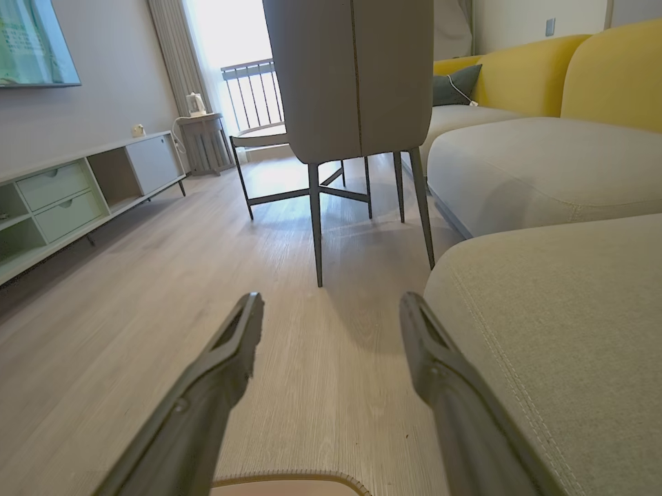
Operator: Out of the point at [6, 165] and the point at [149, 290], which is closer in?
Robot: The point at [149, 290], by the look of it.
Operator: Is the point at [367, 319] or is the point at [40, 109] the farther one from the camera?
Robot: Farther: the point at [40, 109]
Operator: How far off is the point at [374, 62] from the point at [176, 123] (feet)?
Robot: approx 9.6ft
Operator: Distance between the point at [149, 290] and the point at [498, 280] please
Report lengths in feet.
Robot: They're about 4.2ft apart.
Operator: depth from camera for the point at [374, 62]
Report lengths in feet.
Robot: It's roughly 2.7ft from the lens.
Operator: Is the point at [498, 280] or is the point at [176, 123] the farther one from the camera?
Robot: Farther: the point at [176, 123]
